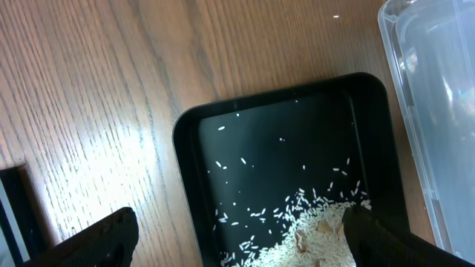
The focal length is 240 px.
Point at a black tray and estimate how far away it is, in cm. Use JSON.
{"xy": [329, 115], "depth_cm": 24.2}
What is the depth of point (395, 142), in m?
0.21
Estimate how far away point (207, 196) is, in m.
0.23
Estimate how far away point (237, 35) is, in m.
0.23
